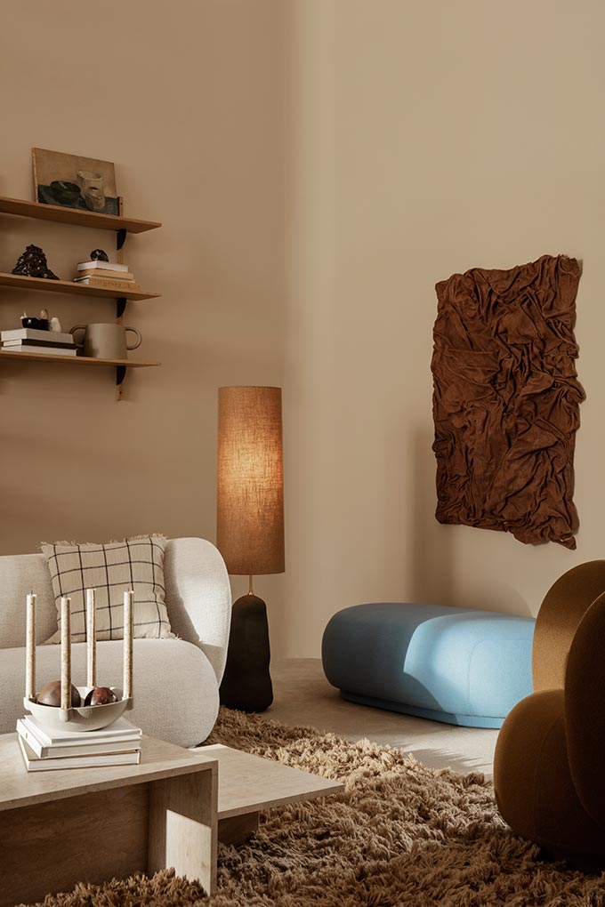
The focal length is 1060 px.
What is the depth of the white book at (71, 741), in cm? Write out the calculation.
Edges: (17, 734), (141, 738)
Actual size: about 26.9 cm
Size in pixels = sqrt((141 - 17)^2 + (738 - 734)^2) = 124 px
Depth = focal length * actual size / size in pixels = 1060 * 26.9 / 124 = 230.0 cm
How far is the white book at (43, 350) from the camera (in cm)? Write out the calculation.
Edges: (0, 348), (76, 353)
Actual size: about 33.3 cm
Size in pixels = sqrt((76 - 0)^2 + (353 - 348)^2) = 76 px
Depth = focal length * actual size / size in pixels = 1060 * 33.3 / 76 = 464.4 cm
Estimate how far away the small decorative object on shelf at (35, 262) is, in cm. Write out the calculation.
Edges: (12, 274), (55, 274)
Actual size: about 19.0 cm
Size in pixels = 55 - 12 = 43 px
Depth = focal length * actual size / size in pixels = 1060 * 19.0 / 43 = 468.4 cm
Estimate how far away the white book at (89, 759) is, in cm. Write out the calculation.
Edges: (20, 750), (140, 762)
Actual size: about 25.8 cm
Size in pixels = sqrt((140 - 20)^2 + (762 - 750)^2) = 121 px
Depth = focal length * actual size / size in pixels = 1060 * 25.8 / 121 = 226.0 cm
